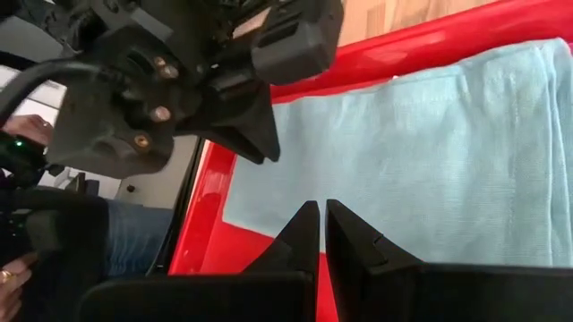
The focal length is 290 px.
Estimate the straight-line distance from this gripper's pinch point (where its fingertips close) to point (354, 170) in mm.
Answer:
95

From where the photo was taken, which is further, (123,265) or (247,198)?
(123,265)

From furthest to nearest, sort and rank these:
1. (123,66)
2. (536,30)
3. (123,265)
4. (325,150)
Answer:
(123,265) > (325,150) > (536,30) > (123,66)

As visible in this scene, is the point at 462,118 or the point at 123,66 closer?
the point at 123,66

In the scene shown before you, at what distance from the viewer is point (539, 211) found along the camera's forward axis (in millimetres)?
127

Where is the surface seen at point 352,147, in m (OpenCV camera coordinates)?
(0.043, -0.010, 0.206)

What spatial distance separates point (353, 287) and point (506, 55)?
0.167m

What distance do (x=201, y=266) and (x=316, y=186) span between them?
150 mm

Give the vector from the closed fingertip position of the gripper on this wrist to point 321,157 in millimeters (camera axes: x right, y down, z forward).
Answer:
(12, -21, 113)

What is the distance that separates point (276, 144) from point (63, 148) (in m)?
0.136

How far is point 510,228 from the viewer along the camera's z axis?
131 millimetres

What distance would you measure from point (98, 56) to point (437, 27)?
0.183m

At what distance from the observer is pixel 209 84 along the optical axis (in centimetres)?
17.6

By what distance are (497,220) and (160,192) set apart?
238.0 cm

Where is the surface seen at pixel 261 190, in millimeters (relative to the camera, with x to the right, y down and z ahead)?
(-26, 25, 255)

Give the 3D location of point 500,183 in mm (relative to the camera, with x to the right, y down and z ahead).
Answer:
(101, 11, 140)

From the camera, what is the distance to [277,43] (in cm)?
12.3

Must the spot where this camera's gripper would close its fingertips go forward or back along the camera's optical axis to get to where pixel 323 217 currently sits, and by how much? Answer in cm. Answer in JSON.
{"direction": "forward", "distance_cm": 8.4}

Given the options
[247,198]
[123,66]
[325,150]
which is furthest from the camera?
[247,198]

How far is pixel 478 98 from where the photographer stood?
16.3 centimetres

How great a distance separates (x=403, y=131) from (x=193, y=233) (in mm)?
214

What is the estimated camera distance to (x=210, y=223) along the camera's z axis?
11.43 inches

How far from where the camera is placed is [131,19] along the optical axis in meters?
0.134

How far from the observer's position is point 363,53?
7.91 inches

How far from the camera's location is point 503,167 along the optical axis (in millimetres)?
141

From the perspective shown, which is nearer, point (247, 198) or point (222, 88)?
point (222, 88)

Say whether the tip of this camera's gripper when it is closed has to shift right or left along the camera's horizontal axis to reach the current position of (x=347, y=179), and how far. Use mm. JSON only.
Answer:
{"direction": "right", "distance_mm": 28}
